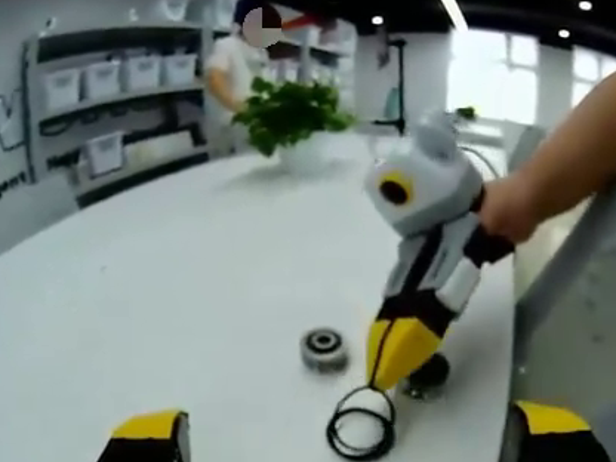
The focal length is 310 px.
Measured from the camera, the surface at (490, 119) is 3.751 m away.
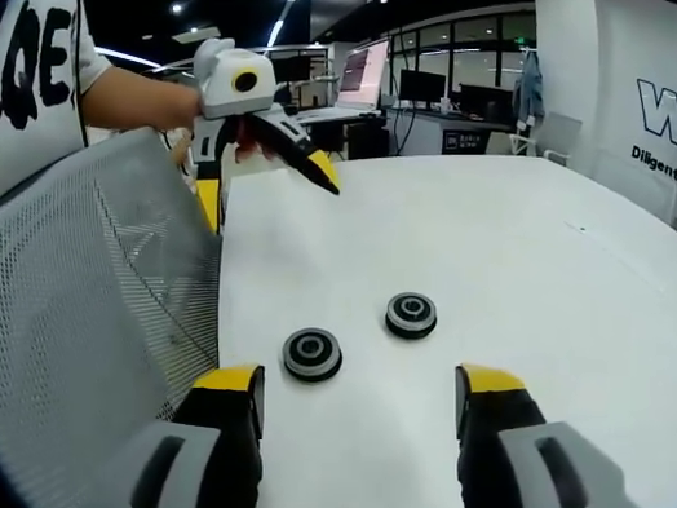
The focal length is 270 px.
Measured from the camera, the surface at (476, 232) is 0.360 m away.
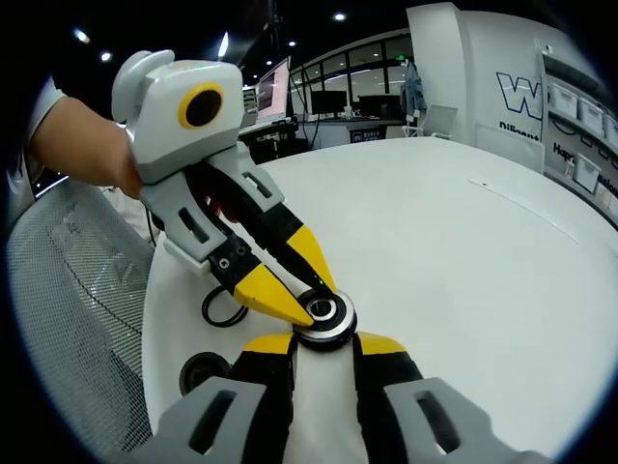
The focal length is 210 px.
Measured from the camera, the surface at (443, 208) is 0.252 m away.
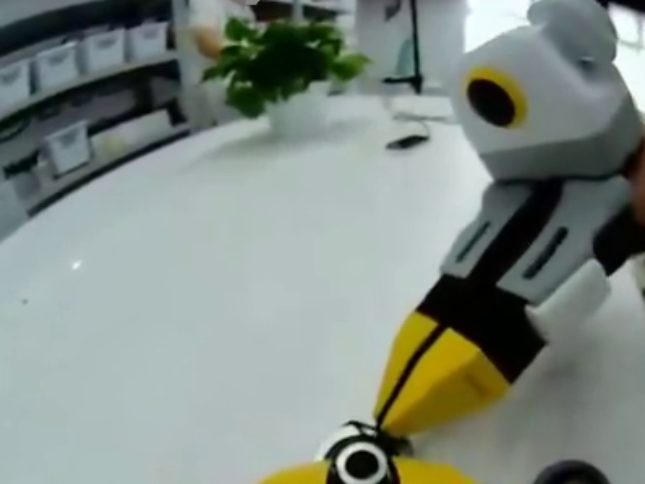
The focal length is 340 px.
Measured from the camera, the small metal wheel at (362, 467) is 0.109 m away.
